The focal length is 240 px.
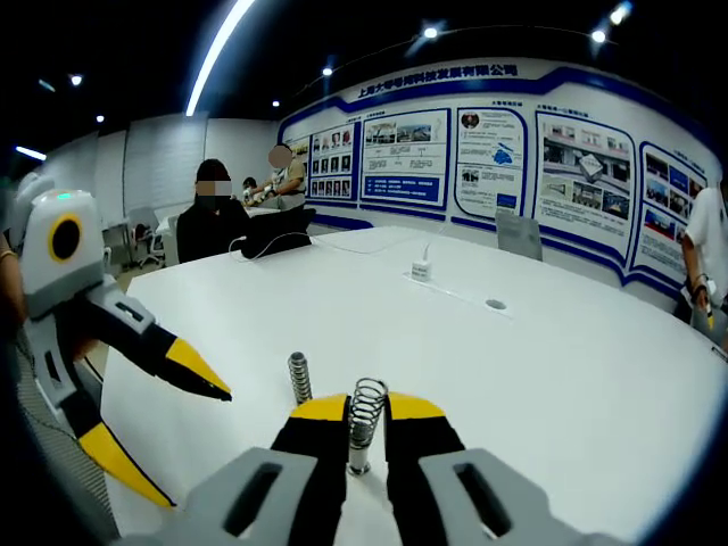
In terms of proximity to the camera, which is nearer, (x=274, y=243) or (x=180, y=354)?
(x=180, y=354)

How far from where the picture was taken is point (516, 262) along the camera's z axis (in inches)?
29.02

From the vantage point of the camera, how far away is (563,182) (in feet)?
4.360

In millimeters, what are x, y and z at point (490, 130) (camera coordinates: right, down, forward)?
(1098, -1350, 1622)

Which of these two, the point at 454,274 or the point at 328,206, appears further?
the point at 328,206

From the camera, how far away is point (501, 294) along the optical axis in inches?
17.98

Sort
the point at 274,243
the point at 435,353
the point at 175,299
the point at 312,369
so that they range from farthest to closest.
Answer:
the point at 274,243 > the point at 175,299 > the point at 435,353 > the point at 312,369

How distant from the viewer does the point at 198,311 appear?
325 mm

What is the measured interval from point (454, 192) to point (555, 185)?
0.995 m

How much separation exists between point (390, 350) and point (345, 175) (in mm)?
3191

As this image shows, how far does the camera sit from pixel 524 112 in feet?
4.366

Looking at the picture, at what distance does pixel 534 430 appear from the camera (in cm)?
15.2

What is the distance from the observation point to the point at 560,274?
0.647 meters

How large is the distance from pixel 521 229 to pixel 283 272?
136.0cm

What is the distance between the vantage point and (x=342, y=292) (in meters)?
0.431

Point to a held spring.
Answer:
(366, 410)

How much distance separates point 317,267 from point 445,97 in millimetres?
2367

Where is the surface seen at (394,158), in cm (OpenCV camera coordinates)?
(29.5, -138.4, 244.7)
